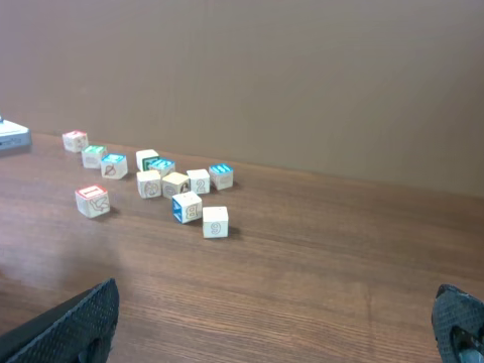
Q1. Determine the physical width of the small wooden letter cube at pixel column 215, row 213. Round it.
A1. Roughly 3 cm

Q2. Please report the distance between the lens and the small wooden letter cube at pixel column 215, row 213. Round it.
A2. Roughly 42 cm

